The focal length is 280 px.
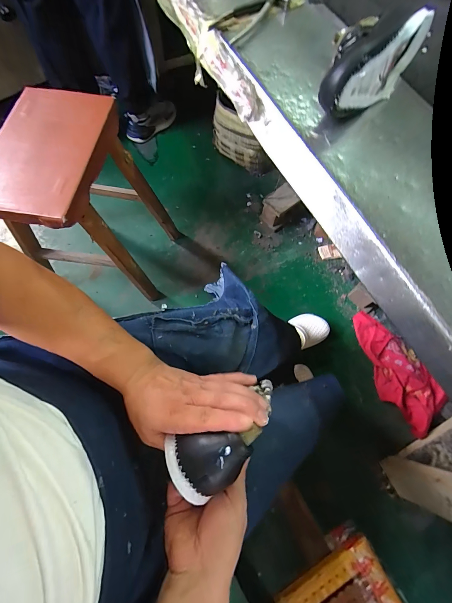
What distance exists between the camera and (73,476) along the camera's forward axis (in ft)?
0.809

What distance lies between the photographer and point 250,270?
3.698 ft

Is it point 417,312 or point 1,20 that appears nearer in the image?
point 417,312

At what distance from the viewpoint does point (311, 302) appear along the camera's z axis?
108.5cm

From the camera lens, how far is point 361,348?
1021 millimetres

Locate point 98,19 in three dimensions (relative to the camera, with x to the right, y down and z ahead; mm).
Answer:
(-372, -827, 818)

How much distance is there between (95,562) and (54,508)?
5.5cm

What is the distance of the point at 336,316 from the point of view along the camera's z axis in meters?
1.072

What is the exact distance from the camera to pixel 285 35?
0.510 meters

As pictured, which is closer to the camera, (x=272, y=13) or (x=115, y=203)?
(x=272, y=13)

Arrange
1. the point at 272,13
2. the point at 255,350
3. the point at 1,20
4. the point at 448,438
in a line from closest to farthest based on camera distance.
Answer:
1. the point at 255,350
2. the point at 272,13
3. the point at 448,438
4. the point at 1,20

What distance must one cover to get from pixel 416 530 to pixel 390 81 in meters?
1.133

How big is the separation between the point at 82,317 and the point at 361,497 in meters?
1.007

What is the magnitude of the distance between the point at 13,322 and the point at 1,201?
0.444 metres

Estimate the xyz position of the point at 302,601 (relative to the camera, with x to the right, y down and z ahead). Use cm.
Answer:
(11.3, 44.0, 42.2)

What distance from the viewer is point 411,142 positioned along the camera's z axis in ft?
1.328

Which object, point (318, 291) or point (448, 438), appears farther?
point (318, 291)

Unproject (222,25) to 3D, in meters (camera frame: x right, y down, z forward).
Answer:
(-0.007, -0.492, 0.498)

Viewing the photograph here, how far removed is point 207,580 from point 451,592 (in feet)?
3.504

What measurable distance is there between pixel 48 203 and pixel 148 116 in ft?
2.903

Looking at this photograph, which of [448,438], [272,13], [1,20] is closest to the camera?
[272,13]

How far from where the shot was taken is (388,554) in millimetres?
840

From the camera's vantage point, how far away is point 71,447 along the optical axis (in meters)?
0.260
